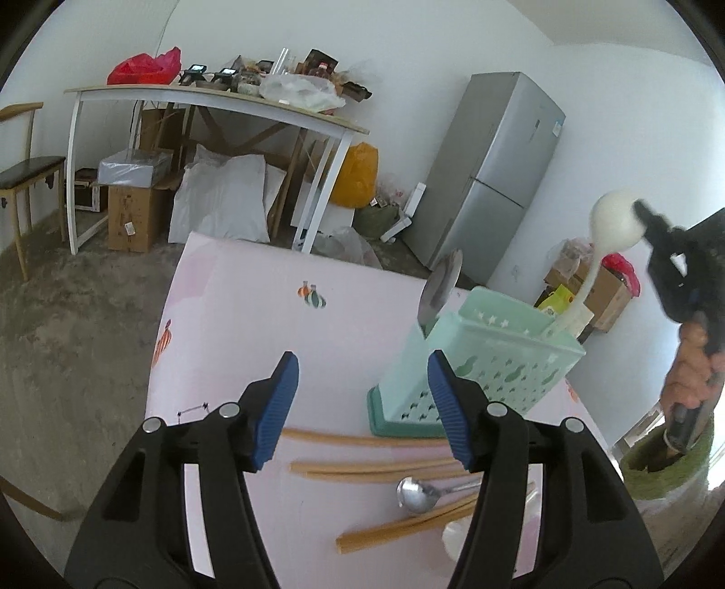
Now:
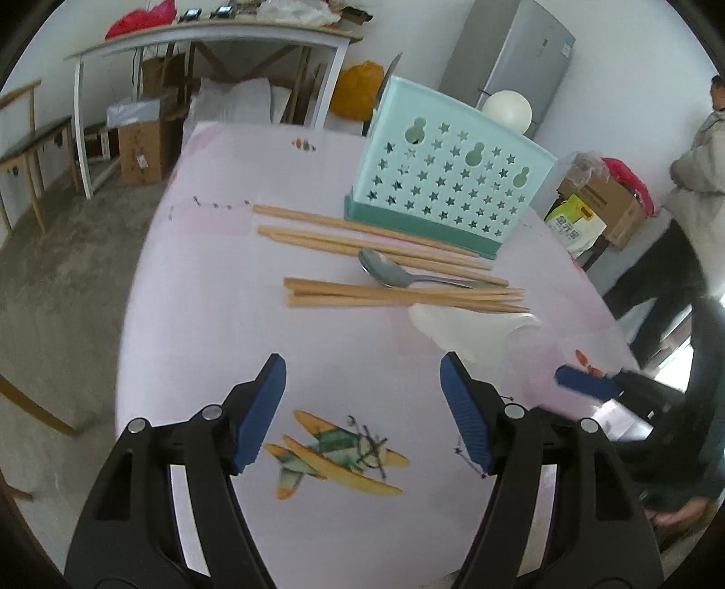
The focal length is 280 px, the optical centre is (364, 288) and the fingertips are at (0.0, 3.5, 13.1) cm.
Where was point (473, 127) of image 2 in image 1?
[519, 353]
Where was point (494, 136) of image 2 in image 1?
[536, 357]
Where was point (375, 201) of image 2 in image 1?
[406, 419]
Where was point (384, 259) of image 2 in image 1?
[418, 491]
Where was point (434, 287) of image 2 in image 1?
[460, 496]
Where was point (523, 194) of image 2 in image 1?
[546, 389]
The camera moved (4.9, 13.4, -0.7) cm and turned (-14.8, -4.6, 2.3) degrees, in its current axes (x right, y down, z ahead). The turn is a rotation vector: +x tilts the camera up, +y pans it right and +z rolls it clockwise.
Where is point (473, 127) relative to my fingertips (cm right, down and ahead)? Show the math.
Match in image 1: (519, 353)
Lens distortion: too large to triangulate
Depth by eye ≈ 19.6 cm
Right of the camera ≈ 9.3 cm
Down from the camera ≈ -13.8 cm
Offset = (right, down, depth) - fingertips = (9.3, -13.8, 19.6) - (0.0, 3.5, 13.1) = (9.3, -17.3, 6.5) cm
Is that point where the fingertips would close? no
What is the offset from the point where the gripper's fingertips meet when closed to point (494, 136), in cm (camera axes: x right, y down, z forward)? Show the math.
Match in image 1: (536, 357)
Lens distortion: too large to triangulate
Depth by eye ≈ 20.1 cm
Right of the camera ≈ 11.5 cm
Down from the camera ≈ -13.5 cm
Offset = (right, down, depth) - fingertips = (11.5, -13.5, 20.1) - (0.0, 3.5, 13.1) = (11.5, -17.0, 7.0) cm
Is that point where the fingertips would close? no
